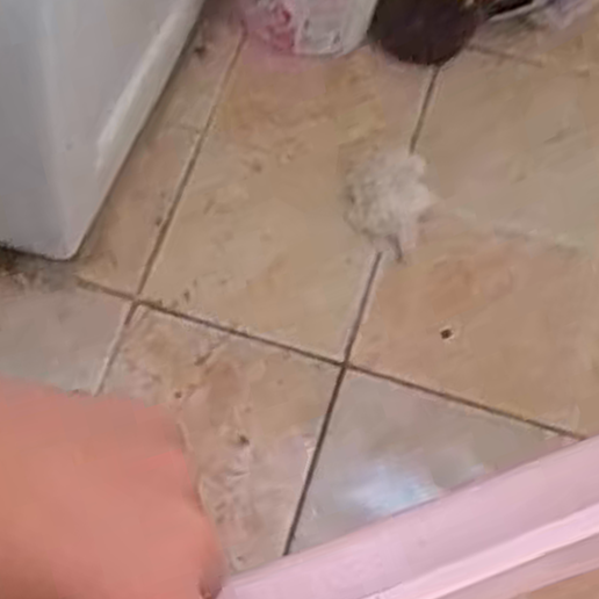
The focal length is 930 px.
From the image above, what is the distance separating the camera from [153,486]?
24.8cm

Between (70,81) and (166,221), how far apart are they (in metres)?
0.11

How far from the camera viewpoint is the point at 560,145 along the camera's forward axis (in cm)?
73.2

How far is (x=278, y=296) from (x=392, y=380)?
0.321 ft

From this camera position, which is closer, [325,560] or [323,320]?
[325,560]

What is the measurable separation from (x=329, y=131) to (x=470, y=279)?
0.509 feet

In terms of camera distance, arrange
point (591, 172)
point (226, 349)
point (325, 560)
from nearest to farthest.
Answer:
point (325, 560), point (226, 349), point (591, 172)

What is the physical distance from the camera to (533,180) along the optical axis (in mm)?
717

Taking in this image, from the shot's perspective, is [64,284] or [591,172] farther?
[591,172]

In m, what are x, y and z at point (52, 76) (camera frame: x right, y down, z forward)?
(-0.162, -0.144, 0.624)

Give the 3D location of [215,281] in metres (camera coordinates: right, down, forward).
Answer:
(-0.059, -0.011, 0.654)

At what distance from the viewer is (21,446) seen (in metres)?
0.25

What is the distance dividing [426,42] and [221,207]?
20.7cm

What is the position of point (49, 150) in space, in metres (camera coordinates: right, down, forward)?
(-0.178, -0.104, 0.667)

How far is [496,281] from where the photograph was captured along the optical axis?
0.68 m

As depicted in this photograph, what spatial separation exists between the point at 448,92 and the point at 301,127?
115 mm

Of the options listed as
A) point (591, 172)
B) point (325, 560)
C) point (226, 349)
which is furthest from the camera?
point (591, 172)

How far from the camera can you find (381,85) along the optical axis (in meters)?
0.75

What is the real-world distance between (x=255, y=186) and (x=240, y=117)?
6.0cm

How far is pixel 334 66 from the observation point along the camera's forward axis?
0.75m

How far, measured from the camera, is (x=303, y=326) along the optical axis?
0.64m

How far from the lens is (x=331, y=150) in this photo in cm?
71.5
